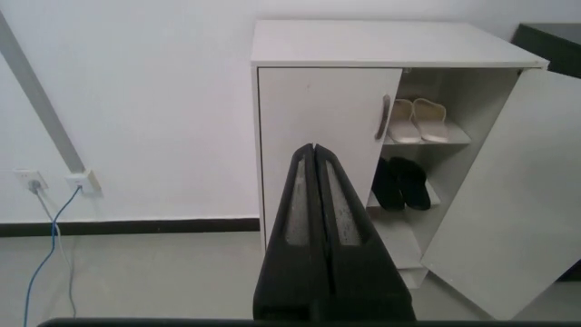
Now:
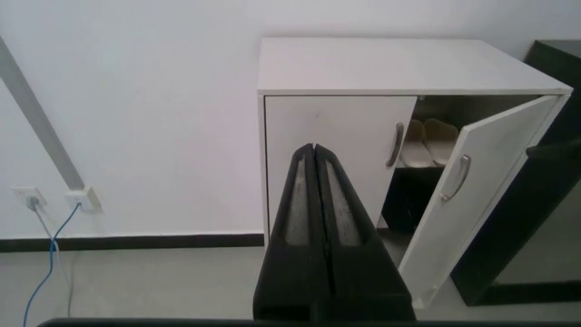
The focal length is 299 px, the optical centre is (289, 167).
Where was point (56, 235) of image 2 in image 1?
[57, 218]
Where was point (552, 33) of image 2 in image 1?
[536, 16]
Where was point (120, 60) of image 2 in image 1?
[120, 42]
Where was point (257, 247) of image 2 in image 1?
[253, 232]
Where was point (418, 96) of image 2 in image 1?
[403, 69]
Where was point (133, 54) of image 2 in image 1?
[133, 37]
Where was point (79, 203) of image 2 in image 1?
[80, 186]
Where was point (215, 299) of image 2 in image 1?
[213, 280]
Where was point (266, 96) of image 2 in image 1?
[259, 68]
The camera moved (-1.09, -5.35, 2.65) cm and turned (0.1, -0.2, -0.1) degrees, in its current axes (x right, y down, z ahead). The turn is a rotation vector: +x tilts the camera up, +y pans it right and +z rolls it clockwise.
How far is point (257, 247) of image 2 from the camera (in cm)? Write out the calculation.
Match in image 1: (253, 232)
Lens distortion: small
Corrected for the turn = (253, 232) rotated by (-0.1, 0.2, 0.1) degrees = (254, 232)
Shift in y = 232 - 247 = -15 px
Pixels from centre = 232 - 167 = 65 px
Depth = (focal length * move down - pixels from centre * move ahead) / shift = (299 * (-5.35) - 65 * 2.65) / (-15) = (-1599.65 - 172.25) / (-15) = -1771.9 / (-15) = 118.1 cm
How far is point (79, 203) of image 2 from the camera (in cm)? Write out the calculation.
Match in image 1: (80, 186)
Lens distortion: small
Corrected for the turn = (80, 186) rotated by (-0.1, 0.2, 0.1) degrees = (81, 186)
Shift in y = 186 - 203 = -17 px
Pixels from centre = 186 - 167 = 19 px
Depth = (focal length * move down - pixels from centre * move ahead) / shift = (299 * (-5.35) - 19 * 2.65) / (-17) = (-1599.65 - 50.35) / (-17) = -1650 / (-17) = 97.1 cm
